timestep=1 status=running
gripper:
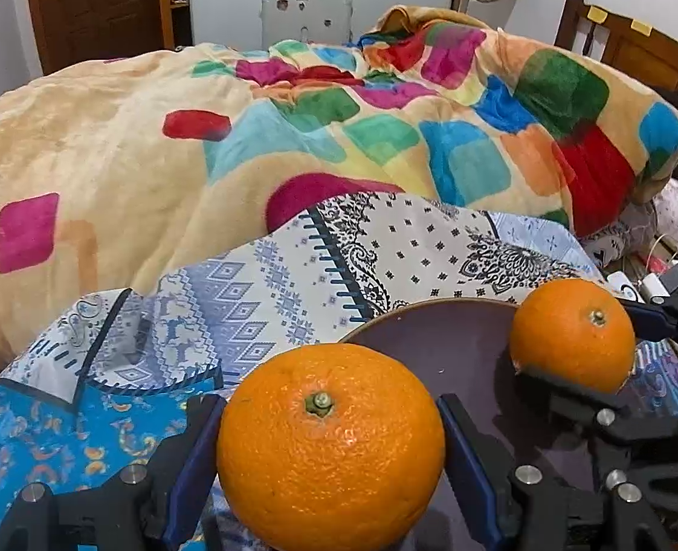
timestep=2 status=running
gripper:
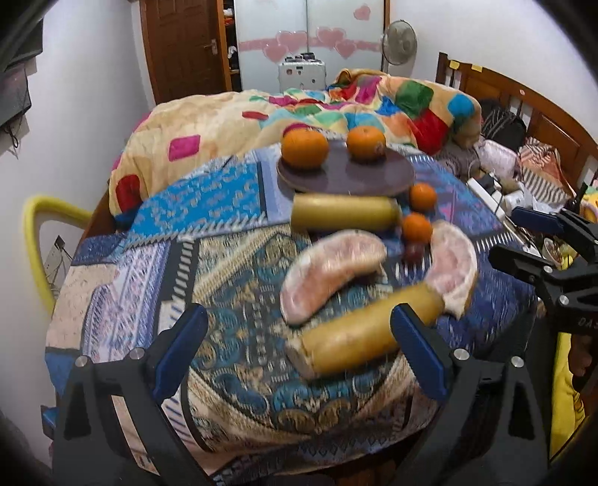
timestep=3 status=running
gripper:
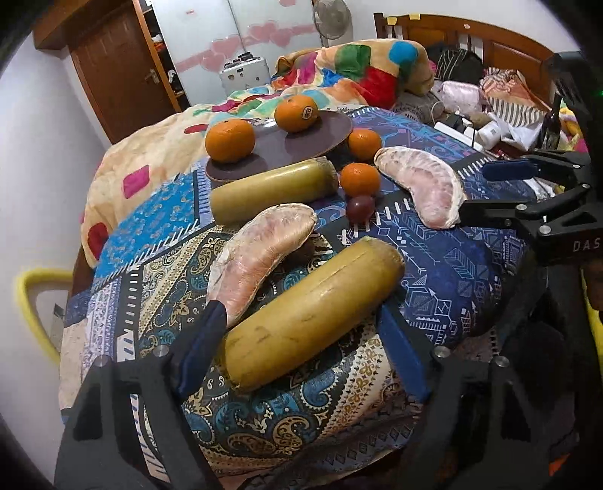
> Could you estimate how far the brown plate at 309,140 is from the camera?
279 millimetres
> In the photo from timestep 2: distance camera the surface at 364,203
215 millimetres
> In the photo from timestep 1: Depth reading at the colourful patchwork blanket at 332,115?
455 millimetres
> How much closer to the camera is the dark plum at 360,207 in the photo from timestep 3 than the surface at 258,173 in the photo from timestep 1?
135 millimetres
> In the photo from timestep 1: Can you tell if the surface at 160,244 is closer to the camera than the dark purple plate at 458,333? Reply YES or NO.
NO
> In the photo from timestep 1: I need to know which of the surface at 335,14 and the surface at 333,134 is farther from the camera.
The surface at 335,14
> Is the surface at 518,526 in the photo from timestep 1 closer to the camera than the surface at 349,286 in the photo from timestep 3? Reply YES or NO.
YES
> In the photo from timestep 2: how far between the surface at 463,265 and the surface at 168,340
219 millimetres
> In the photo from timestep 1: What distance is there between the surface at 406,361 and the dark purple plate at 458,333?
33 millimetres
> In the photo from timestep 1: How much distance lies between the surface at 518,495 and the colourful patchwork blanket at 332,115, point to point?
471 millimetres
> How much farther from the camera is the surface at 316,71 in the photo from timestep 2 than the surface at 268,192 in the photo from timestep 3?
1191 millimetres
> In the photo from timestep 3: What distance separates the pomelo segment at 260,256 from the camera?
149 millimetres
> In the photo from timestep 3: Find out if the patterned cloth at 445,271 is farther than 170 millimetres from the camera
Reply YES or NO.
NO
